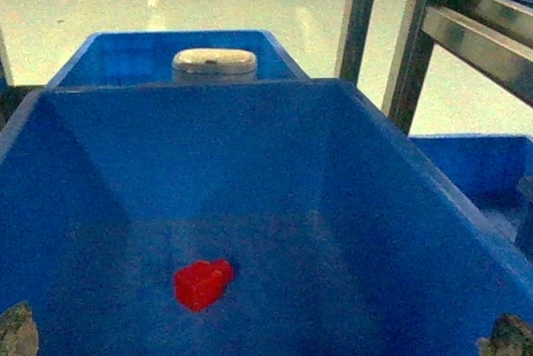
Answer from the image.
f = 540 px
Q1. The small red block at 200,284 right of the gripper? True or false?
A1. False

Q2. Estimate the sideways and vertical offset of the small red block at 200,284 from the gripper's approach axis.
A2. Left 3 centimeters / down 26 centimeters

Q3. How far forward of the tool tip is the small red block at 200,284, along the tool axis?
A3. About 33 centimeters

